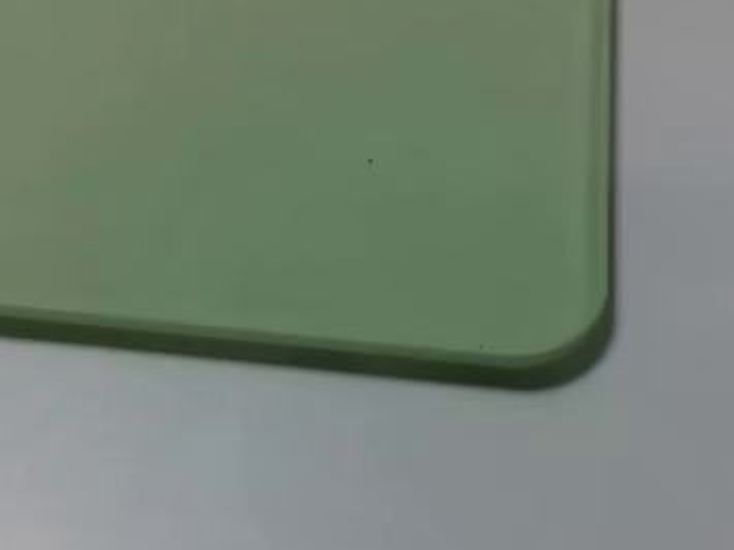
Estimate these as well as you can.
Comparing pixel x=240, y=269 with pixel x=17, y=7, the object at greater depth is pixel x=17, y=7.
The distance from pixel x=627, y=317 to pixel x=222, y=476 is 147 mm.
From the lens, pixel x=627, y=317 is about 428 mm away.
